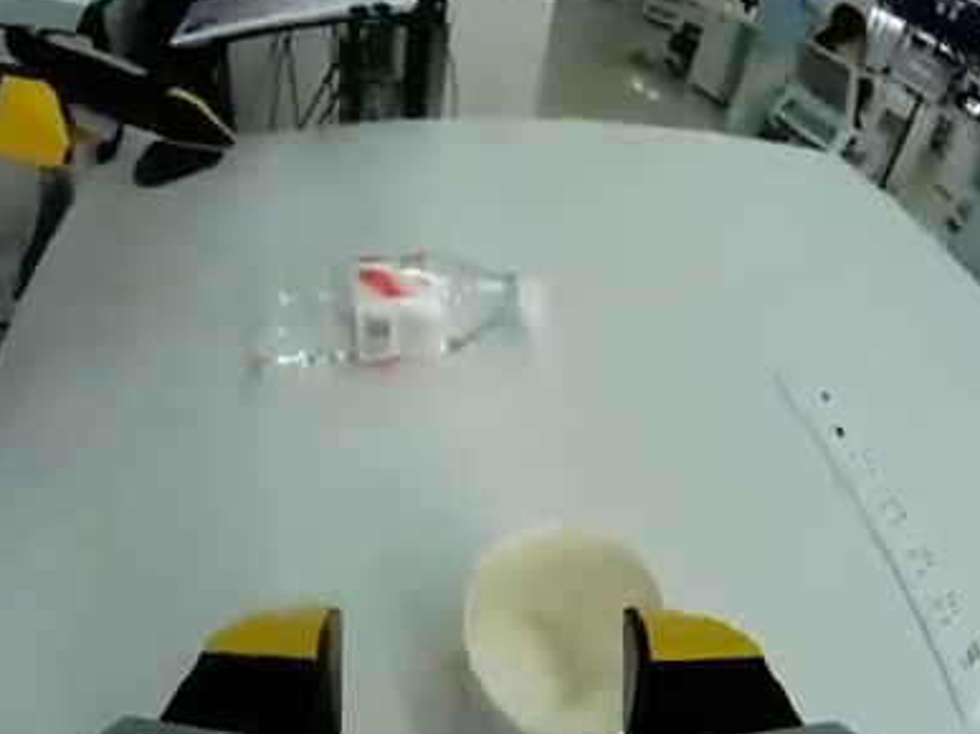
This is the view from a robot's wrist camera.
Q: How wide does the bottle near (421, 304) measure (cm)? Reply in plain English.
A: The bottle near (421, 304) has a width of 6.0 cm.
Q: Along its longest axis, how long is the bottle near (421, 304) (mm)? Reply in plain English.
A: Tip to tip, the bottle near (421, 304) measures about 156 mm.
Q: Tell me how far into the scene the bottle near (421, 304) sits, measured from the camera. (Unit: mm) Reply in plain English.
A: Seen from the camera, the bottle near (421, 304) lies at a depth of 291 mm.
